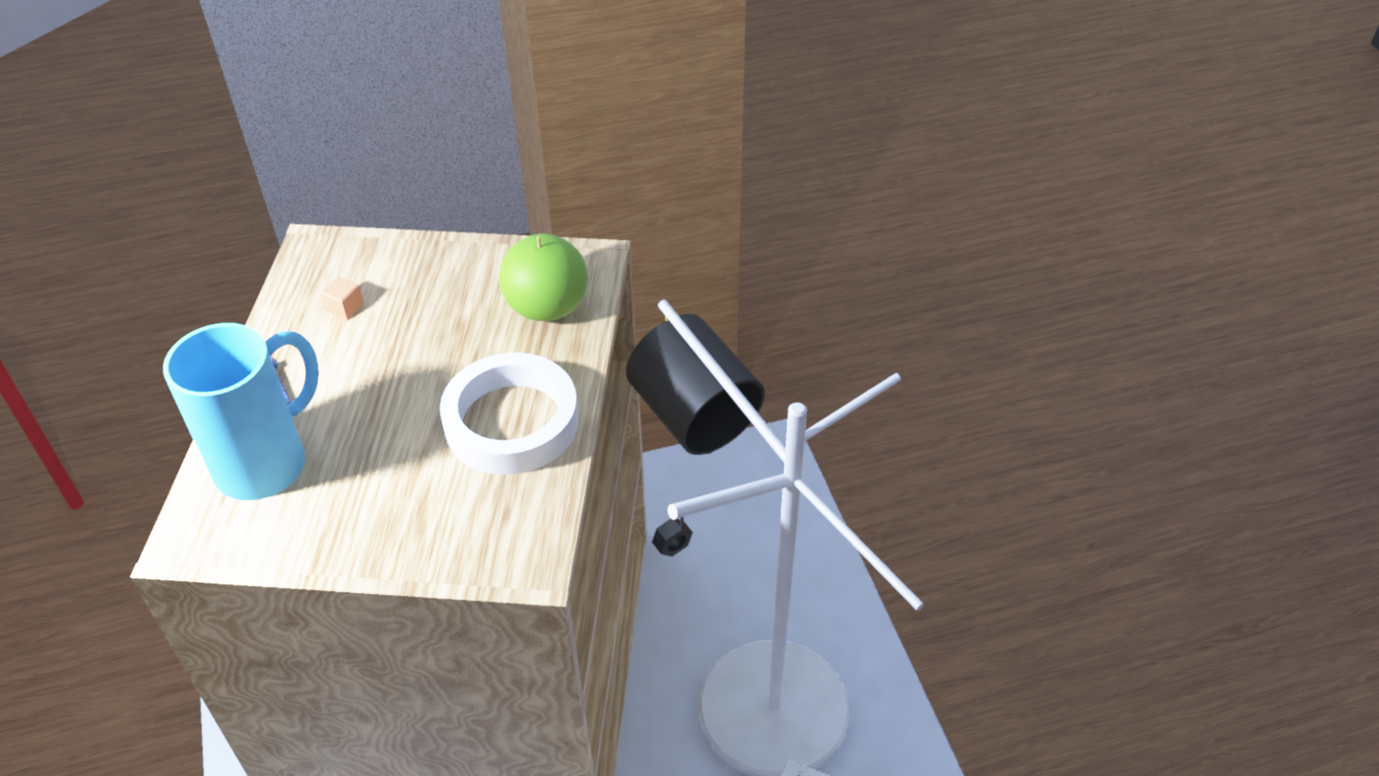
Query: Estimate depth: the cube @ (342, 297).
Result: 103.5 cm
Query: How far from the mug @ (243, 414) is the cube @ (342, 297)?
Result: 19.5 cm
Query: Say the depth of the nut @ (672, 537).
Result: 95.5 cm
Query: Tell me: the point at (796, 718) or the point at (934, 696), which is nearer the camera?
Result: the point at (796, 718)
